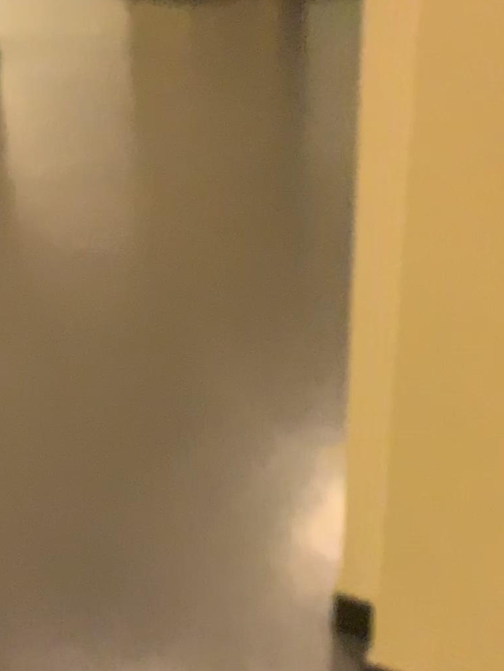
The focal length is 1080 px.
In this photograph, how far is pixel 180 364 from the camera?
9.62 ft

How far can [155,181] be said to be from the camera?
429 cm

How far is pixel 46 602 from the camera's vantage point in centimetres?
207

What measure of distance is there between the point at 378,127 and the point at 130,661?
3.41 ft

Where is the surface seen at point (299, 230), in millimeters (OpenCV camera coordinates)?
(166, -366, 3813)

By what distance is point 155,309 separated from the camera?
128 inches

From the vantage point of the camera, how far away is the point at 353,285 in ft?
5.22

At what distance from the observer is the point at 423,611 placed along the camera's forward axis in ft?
5.37

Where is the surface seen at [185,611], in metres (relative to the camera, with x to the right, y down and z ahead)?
(-0.13, 0.53, 2.04)

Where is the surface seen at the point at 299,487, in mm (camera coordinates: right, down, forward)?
(105, 342, 2402)

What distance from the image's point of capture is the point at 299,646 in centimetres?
195

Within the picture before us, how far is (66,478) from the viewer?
244 cm

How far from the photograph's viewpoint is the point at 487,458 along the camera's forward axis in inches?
57.7

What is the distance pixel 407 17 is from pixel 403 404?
20.2 inches
